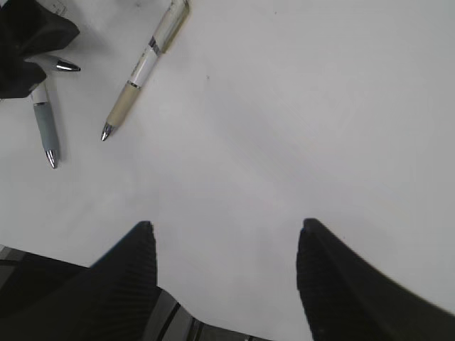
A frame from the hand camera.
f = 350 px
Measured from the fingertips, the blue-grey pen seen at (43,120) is 24 cm away.
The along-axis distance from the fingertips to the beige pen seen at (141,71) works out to 19 cm.
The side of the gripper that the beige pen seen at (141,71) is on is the left.
